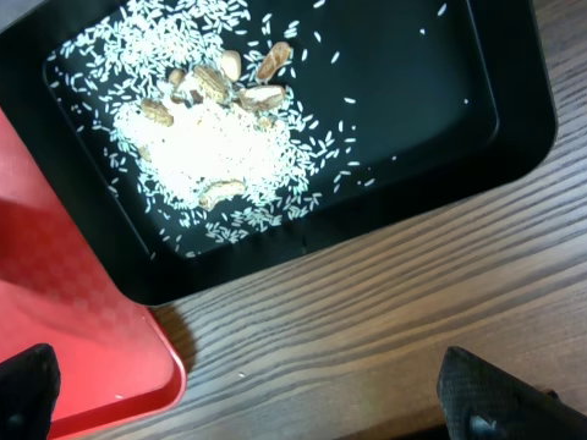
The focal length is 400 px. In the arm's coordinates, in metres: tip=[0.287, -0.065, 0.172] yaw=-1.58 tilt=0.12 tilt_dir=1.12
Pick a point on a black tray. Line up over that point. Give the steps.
Black tray: at (443, 148)
Going straight down, the gripper lands at: (280, 172)
Offset right in the picture: about 0.099 m
Offset up in the picture: about 0.019 m
Picture right, in the arm's axes = (cos(yaw), sin(yaw)) = (cos(-1.58), sin(-1.58)) = (-0.009, -1.000)
Picture up, in the arm's axes = (-sin(yaw), cos(yaw)) = (1.000, -0.009)
Move = offset right * picture right + offset up * picture up = 0.099 * (-0.009, -1.000) + 0.019 * (1.000, -0.009) = (0.018, -0.099) m
New position = tip + move = (0.287, -0.065) + (0.018, -0.099) = (0.305, -0.164) m
Length of the move = sqrt(0.018^2 + (-0.099)^2) = 0.101 m
Lined up before the move (within 0.02 m)? 0.101 >= 0.02, so no
